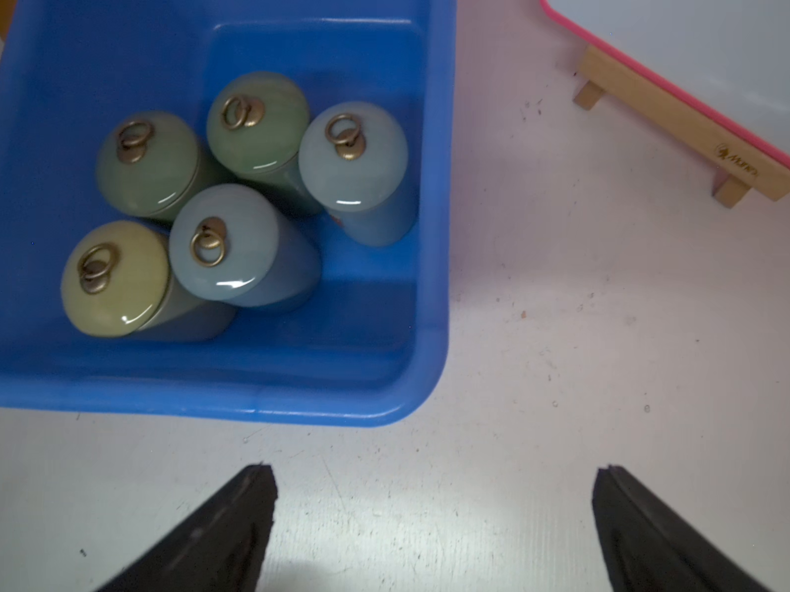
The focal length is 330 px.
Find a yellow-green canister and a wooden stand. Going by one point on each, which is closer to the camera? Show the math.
Yellow-green canister: at (259, 114), depth ≈ 24.2 cm
Wooden stand: at (752, 170), depth ≈ 26.7 cm
Compare the depths: 24.2 < 26.7
Closer: yellow-green canister
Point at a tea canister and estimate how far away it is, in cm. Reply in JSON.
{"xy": [124, 294], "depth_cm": 22.5}
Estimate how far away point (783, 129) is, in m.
0.25
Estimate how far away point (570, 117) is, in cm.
33.7
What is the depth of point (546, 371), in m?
0.30
